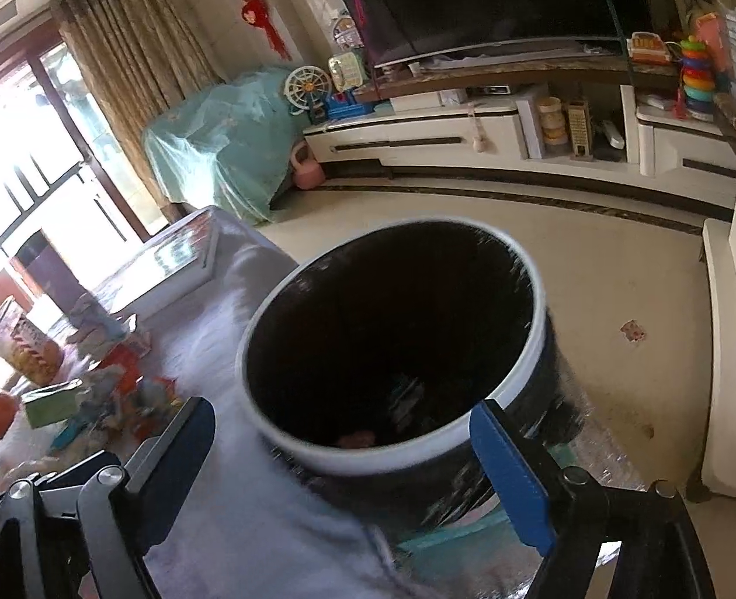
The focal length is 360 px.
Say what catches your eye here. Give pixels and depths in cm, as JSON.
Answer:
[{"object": "trash bin", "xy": [389, 323], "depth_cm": 28.6}]

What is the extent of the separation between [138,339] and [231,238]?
199 mm

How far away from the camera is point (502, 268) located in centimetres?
21.9

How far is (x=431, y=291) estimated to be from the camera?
27.0 centimetres

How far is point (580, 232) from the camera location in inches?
33.20

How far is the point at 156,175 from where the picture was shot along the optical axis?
1843mm

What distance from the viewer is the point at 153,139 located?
169.1cm

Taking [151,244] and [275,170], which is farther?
[275,170]

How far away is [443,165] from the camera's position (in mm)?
1249

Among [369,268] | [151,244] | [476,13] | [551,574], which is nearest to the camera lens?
[551,574]

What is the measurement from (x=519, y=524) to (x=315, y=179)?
1.779 meters

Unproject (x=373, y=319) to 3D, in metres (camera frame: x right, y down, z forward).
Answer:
(0.004, 0.015, 0.282)

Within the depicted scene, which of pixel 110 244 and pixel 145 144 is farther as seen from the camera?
pixel 110 244

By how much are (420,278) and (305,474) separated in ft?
0.528

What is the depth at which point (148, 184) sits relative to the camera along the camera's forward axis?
6.233 feet

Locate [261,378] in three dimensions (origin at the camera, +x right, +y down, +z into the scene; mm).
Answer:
(-66, 50, 217)

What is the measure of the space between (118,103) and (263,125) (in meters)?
1.107

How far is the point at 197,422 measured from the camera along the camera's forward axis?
9.6cm
